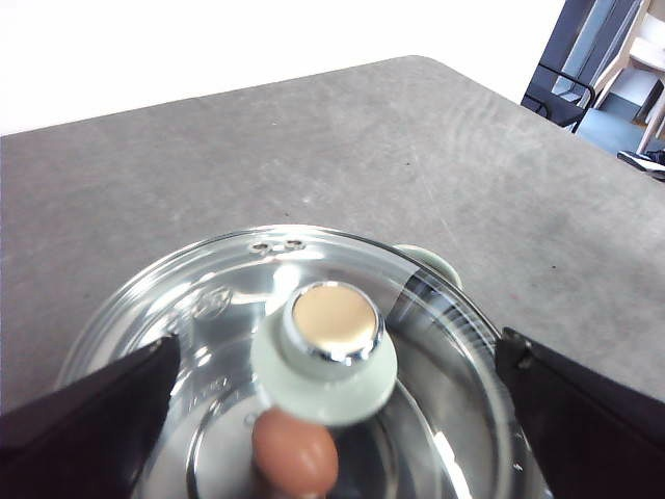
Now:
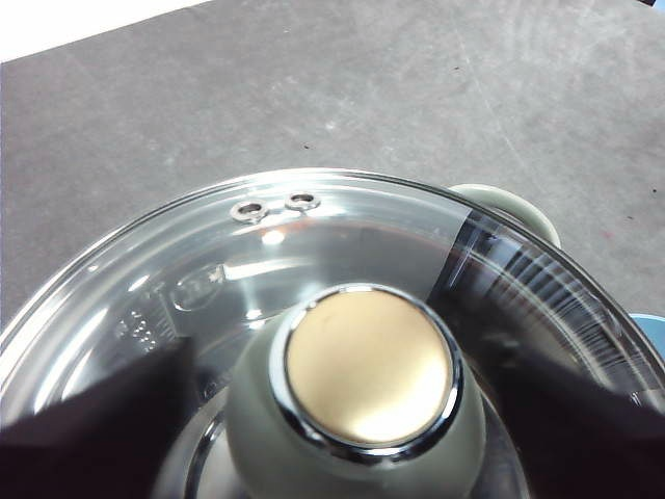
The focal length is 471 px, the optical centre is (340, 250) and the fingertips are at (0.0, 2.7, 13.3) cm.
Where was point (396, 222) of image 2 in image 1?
[355, 266]
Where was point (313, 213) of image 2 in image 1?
[300, 254]
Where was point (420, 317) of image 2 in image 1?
[363, 301]
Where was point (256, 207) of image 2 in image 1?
[264, 246]
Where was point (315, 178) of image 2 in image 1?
[302, 232]
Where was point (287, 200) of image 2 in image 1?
[284, 243]
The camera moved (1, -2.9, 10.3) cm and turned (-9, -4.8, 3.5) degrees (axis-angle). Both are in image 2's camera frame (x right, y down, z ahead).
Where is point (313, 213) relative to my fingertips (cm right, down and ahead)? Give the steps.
Same point in image 1: (300, 254)
Lens distortion: small
Without the rotation = (300, 254) rotated by (9, 4.8, -3.5) degrees = (337, 181)
Shift in y = 181 − 213 = -32 px
Pixels from centre = 181 − 250 = -69 px
Depth = (focal length × move down − pixels from centre × move ahead) / shift = (471 × (-2.9) − (-69) × 10.3) / (-32) = (-1365.9 − (-710.7)) / (-32) = -655.2 / (-32) = 20.5 cm
Right of the camera = (x − centre x) × depth / focal length = (313 − 340) × 20.5 / 471 = -1.2 cm
Down from the camera = (y − centre y) × depth / focal length = (213 − 250) × 20.5 / 471 = -1.6 cm
Offset = (right, down, depth) − fingertips = (-1.2, -1.6, 20.5) − (0.0, 2.7, 13.3) = (-1.2, -4.3, 7.2) cm
Would the fingertips close on that exact spot? no
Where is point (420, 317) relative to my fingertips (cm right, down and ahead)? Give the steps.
Same point in image 1: (363, 301)
Lens distortion: small
Without the rotation = (363, 301) rotated by (9, 4.8, -3.5) degrees = (404, 224)
Shift in y = 224 − 317 = -93 px
Pixels from centre = 224 − 250 = -26 px
Depth = (focal length × move down − pixels from centre × move ahead) / shift = (471 × (-2.9) − (-26) × 10.3) / (-93) = (-1365.9 − (-267.8)) / (-93) = -1098.1 / (-93) = 11.8 cm
Right of the camera = (x − centre x) × depth / focal length = (420 − 340) × 11.8 / 471 = 2.0 cm
Down from the camera = (y − centre y) × depth / focal length = (317 − 250) × 11.8 / 471 = 1.7 cm
Offset = (right, down, depth) − fingertips = (2.0, 1.7, 11.8) − (0.0, 2.7, 13.3) = (2.0, -1.0, -1.5) cm
Would the fingertips close on that exact spot? maybe
